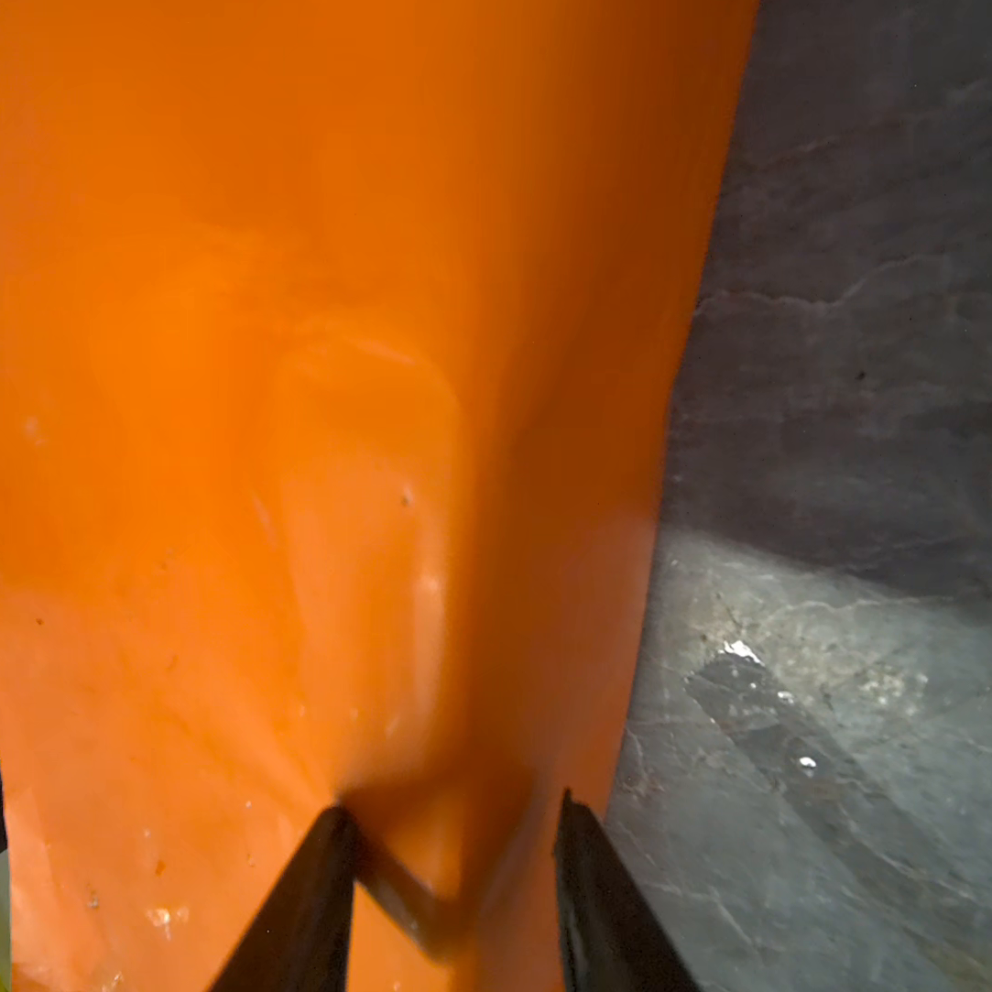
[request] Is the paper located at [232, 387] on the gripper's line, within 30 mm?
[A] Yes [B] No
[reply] [B] No
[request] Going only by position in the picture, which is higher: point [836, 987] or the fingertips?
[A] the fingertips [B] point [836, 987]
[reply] [A] the fingertips
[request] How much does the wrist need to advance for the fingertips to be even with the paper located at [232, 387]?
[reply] 7 mm.
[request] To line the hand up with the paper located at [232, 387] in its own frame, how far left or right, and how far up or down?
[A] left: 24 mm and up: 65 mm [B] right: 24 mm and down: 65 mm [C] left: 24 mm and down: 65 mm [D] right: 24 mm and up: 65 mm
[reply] [A] left: 24 mm and up: 65 mm
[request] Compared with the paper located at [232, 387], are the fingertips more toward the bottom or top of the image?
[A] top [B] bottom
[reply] [B] bottom
